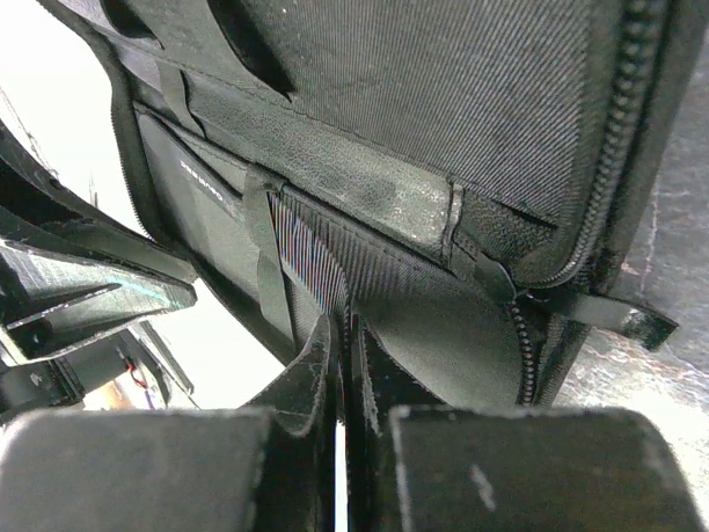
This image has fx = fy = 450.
Work out how far pixel [126, 278] is from the camera's viewpoint. Use cm. Answer in JSON.
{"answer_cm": 21.7}

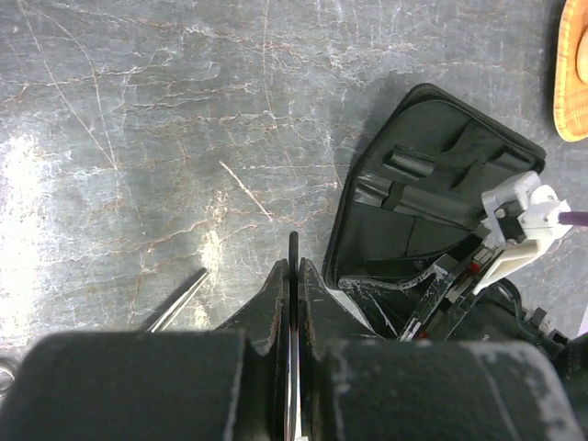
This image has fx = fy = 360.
Work out how far pixel [563, 297] is from the camera's viewpoint. Use cm. Answer in JSON.
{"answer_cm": 63.1}

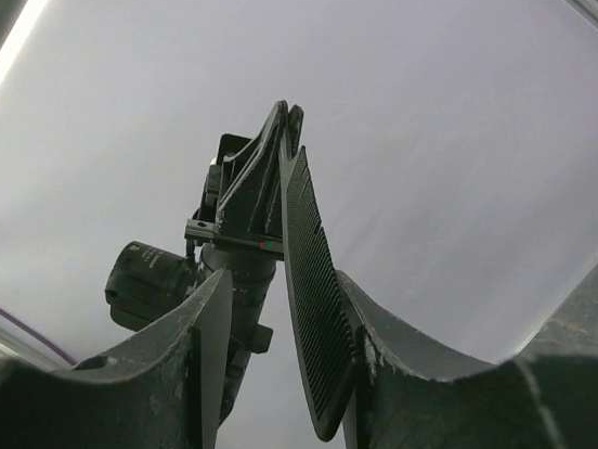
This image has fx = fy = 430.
Work out how far pixel [366, 101] is from the camera's viewpoint. Use cm. Answer in JSON.
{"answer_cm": 66.8}

